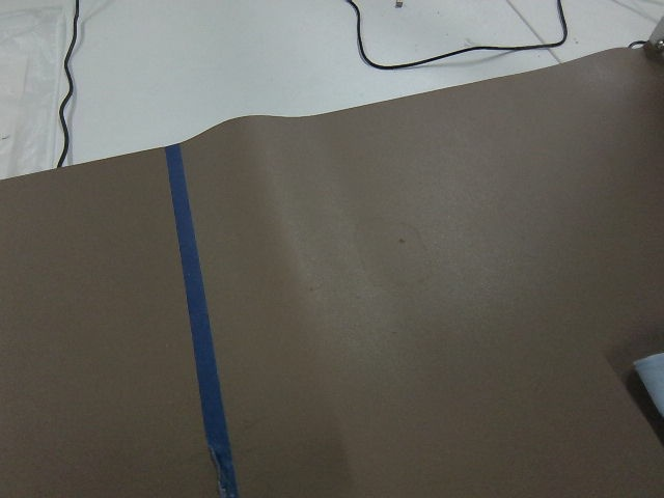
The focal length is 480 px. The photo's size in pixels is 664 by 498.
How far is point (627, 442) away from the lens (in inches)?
8.76

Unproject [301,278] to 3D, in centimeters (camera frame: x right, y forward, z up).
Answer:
(-1.7, 27.0, -1.5)

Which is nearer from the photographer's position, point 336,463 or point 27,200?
point 336,463

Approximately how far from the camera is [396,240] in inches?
11.17

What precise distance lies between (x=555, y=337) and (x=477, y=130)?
0.153 metres

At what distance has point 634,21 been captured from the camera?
57.6cm

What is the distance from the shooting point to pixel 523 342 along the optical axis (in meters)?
0.249

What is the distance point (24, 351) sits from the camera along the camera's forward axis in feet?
0.814

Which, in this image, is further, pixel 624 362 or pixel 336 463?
pixel 624 362

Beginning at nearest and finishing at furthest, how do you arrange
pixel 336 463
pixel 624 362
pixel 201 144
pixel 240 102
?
1. pixel 336 463
2. pixel 624 362
3. pixel 201 144
4. pixel 240 102

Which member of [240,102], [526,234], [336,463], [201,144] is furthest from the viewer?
[240,102]

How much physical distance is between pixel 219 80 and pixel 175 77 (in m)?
0.048

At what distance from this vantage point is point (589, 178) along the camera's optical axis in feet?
1.011

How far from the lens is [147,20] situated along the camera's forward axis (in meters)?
0.580

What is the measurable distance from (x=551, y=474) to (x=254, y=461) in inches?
5.26

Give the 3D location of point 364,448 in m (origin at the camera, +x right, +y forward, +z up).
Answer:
(0.015, 0.222, -0.091)

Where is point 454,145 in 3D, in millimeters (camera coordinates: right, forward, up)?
(82, 324, 71)

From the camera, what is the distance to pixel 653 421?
0.228m

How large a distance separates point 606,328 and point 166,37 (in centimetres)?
54.2

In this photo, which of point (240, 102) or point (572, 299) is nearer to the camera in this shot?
point (572, 299)

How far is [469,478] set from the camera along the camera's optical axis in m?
0.215

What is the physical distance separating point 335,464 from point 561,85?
0.307 m

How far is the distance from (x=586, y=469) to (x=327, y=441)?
0.386 feet
